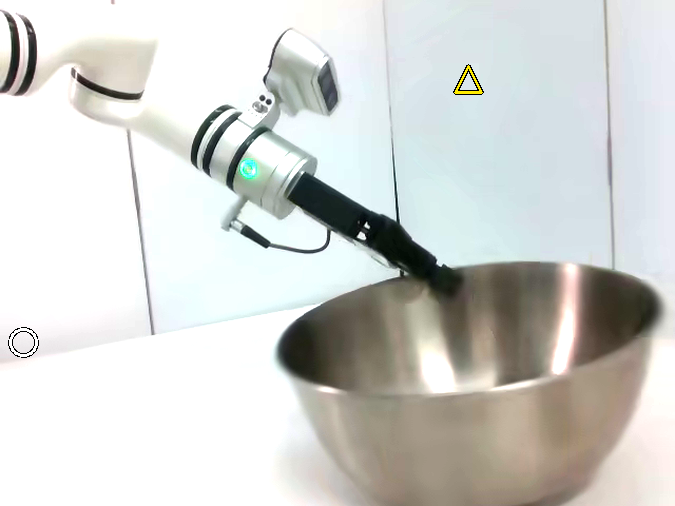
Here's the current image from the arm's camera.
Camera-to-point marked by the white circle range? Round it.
79 cm.

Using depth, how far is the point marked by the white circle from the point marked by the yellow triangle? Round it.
62 cm.

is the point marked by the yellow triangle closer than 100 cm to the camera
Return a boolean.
True

